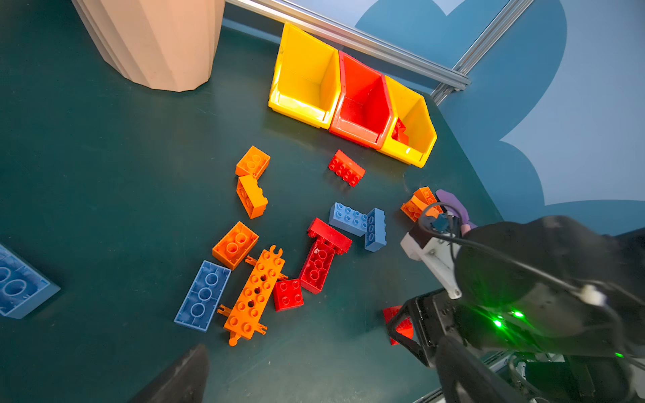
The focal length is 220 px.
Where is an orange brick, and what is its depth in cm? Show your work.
Pixel: (238, 242)
Edge pixels: (224, 236), (246, 254)
Size in pixels = √((246 - 224)² + (254 - 236)²) = 28 px
Actual size ≈ 3.4 cm
Depth = focal length × actual size / size in pixels = 220 × 3.4 / 28 = 26.7 cm
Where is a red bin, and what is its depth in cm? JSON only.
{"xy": [363, 116], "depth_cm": 54.3}
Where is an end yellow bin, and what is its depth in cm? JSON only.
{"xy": [305, 86], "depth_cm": 50.3}
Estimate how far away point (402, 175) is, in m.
0.519
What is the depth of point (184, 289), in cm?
25.4
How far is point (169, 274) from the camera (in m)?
0.254
